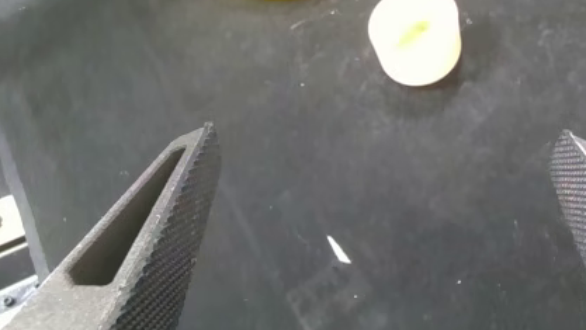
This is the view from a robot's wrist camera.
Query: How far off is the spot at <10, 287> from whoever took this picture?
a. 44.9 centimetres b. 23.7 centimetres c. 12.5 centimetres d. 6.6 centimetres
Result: a
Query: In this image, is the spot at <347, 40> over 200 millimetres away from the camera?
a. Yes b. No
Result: a
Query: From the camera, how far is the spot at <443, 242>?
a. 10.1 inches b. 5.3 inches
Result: a
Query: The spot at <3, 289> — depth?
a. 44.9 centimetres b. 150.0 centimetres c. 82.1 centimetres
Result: a
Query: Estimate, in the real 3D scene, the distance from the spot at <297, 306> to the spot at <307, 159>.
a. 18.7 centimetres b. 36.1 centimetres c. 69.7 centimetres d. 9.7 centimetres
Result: d
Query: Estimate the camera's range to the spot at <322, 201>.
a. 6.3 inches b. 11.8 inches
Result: b
